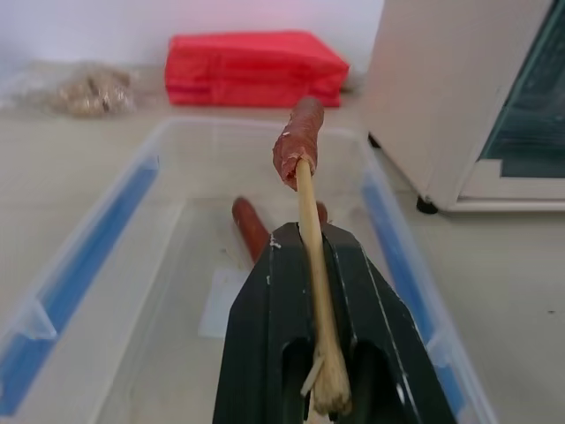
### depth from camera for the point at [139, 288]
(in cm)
~19.5 centimeters

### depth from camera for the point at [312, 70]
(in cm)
~41.7 centimeters

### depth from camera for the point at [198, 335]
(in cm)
~17.5 centimeters

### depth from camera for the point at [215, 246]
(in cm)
~22.6 centimeters

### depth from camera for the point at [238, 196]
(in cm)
~25.7 centimeters

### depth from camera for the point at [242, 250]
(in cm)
~22.8 centimeters

